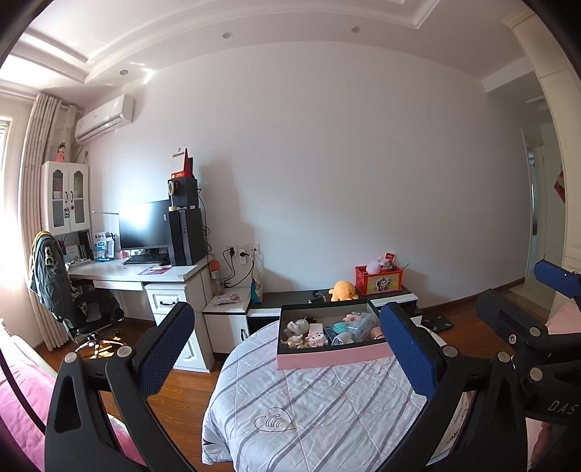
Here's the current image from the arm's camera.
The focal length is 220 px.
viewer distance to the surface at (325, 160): 1.59 m.
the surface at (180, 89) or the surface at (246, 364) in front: The surface at (246, 364).
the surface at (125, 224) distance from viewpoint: 1.50 m.
